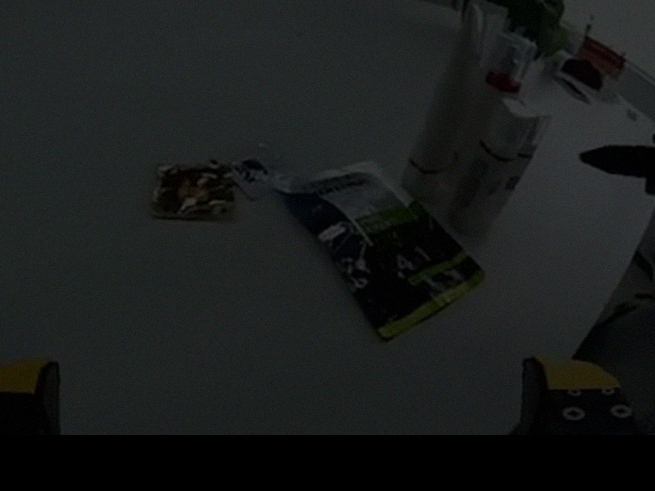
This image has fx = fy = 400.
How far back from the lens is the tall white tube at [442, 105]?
307 mm

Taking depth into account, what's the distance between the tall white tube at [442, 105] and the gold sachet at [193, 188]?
214 mm

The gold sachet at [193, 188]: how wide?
67 mm

